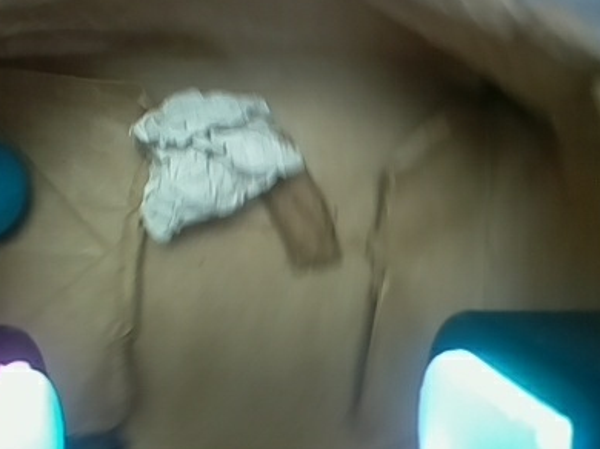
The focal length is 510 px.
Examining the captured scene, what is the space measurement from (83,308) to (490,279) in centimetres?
17.7

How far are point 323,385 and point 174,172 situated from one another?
4.58 inches

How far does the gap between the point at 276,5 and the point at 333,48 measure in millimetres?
35

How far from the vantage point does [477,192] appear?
23.6 centimetres

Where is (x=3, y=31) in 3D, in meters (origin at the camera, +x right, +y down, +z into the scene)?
(-0.113, -0.074, 0.174)

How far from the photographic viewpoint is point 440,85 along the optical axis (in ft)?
0.747

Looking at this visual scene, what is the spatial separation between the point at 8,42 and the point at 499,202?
0.219m

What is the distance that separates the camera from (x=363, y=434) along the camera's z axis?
0.232 meters

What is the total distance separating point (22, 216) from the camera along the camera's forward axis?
19.4 centimetres

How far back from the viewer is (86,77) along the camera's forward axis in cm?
19.6

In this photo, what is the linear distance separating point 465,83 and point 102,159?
161mm

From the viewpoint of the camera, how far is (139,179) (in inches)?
7.97

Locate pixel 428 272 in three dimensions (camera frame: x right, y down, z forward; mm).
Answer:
(56, 21, 235)

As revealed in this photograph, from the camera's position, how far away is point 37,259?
0.197m

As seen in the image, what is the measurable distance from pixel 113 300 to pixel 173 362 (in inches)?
1.44

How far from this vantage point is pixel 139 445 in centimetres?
21.1

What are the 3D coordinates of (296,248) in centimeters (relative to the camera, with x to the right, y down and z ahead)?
(-0.1, 1.0, 21.9)

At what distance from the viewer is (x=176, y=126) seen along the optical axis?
0.563ft
